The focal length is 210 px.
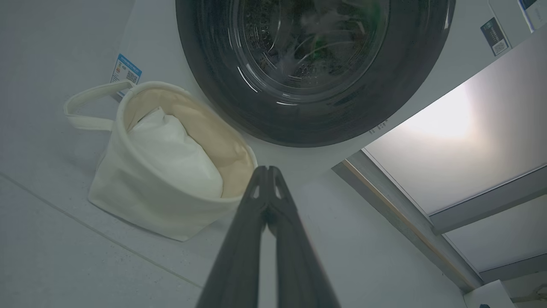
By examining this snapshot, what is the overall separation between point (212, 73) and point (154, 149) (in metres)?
0.222

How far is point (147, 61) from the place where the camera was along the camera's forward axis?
1.670ft

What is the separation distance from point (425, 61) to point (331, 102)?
0.582ft

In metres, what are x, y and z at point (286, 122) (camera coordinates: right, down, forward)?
(0.035, -0.060, 0.483)

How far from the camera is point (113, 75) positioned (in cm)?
55.9

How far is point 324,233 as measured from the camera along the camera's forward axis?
0.880m

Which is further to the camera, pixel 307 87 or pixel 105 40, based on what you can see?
pixel 105 40

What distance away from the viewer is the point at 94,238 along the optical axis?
395 mm

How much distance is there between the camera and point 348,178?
1.339 m

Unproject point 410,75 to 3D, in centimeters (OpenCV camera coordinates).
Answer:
(25.3, -13.4, 37.5)

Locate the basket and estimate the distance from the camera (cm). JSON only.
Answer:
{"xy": [128, 188], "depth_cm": 36.7}

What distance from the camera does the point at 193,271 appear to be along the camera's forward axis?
1.566 feet

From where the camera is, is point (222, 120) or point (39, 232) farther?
point (222, 120)

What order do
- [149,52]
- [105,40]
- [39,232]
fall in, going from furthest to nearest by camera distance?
[105,40] > [149,52] > [39,232]

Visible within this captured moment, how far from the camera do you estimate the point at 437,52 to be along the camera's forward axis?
1.143 ft

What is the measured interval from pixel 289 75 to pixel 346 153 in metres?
0.239

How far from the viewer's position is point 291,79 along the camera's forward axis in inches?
19.01

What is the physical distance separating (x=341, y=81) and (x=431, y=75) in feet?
0.552
